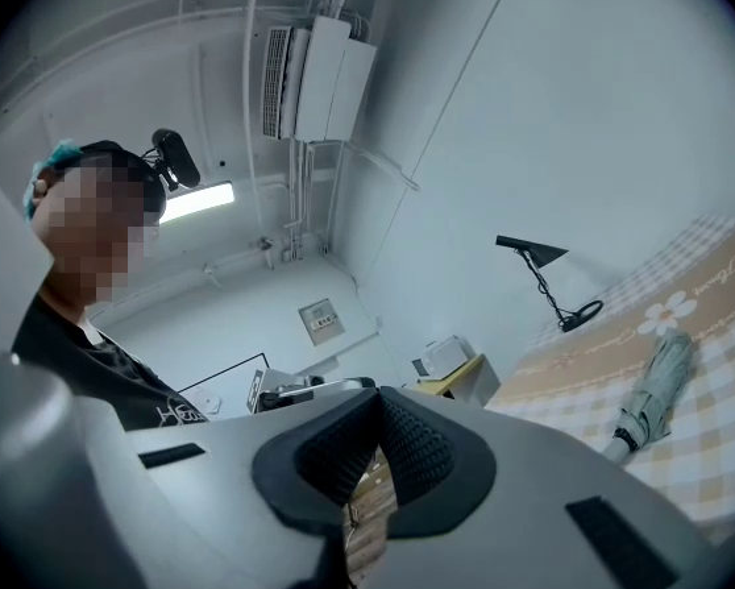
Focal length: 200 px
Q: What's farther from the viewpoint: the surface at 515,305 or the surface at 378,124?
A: surface at 378,124
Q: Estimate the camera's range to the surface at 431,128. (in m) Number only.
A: 1.1
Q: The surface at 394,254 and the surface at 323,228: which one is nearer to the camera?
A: surface at 394,254
